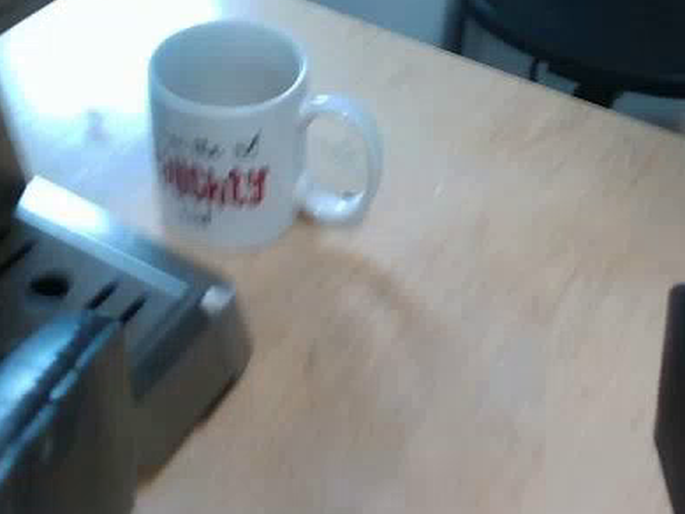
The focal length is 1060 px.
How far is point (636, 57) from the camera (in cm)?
106.9
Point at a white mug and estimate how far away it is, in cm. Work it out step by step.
Pixel: (236, 122)
Endpoints: (153, 142), (370, 117)
Apparent span = sqrt((370 - 153)^2 + (142 - 117)^2) = 218 px
Actual span ≈ 10.9 cm
Depth = focal length * actual span / apparent span = 1060 * 10.9 / 218 = 53.0 cm
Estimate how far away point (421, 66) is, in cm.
70.4
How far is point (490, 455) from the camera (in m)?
0.476
